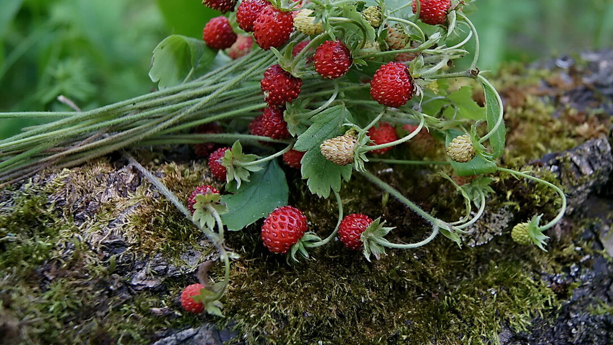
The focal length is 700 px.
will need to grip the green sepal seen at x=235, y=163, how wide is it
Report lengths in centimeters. 1.2cm, roughly.
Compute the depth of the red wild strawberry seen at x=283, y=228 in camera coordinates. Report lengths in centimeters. Maybe 18.4cm.
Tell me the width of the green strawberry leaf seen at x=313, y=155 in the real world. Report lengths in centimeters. Roughly 1.6cm.
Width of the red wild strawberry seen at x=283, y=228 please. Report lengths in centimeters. Maybe 1.3cm.
